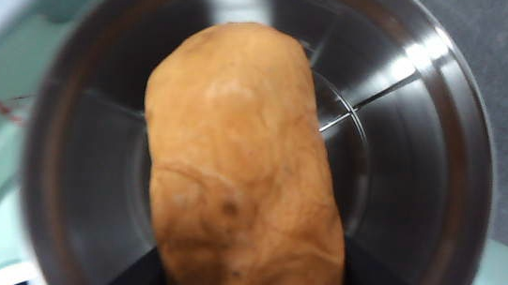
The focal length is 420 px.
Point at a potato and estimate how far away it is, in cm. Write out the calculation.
Location: (241, 187)
Opposite edges: (151, 205), (333, 196)
Span in the image = sqrt((333 - 151)^2 + (205 - 196)^2) = 182 px
Physical span: about 4.4 cm
Depth = focal length * physical span / span in the image = 420 * 4.4 / 182 = 10.2 cm
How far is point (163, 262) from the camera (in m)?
0.100
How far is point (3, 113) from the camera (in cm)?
18.4
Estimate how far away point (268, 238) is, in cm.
9.5
